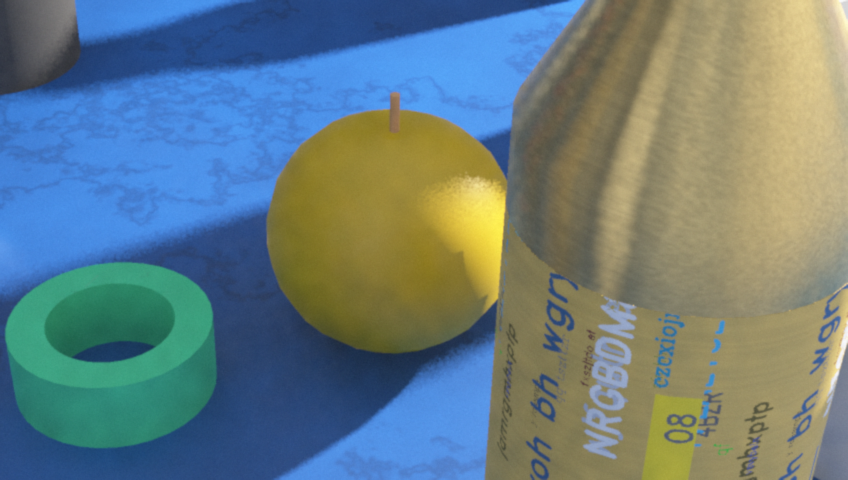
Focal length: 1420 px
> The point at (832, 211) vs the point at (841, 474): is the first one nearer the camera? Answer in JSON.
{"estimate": true}
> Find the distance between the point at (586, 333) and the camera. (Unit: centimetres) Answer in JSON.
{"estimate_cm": 23}
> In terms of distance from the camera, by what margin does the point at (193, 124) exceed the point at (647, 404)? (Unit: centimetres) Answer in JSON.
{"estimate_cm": 24}
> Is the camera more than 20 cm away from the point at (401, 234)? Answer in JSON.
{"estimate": true}
